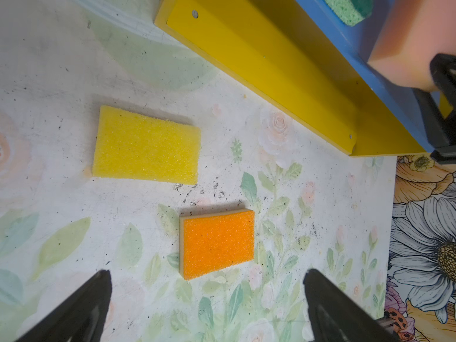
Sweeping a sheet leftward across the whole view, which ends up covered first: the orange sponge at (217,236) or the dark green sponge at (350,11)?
The dark green sponge

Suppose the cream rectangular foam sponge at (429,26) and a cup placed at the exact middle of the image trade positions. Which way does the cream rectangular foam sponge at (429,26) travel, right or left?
Left

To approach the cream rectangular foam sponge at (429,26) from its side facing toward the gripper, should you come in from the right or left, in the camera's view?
Left

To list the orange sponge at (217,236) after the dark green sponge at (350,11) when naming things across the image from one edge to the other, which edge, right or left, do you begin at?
Right

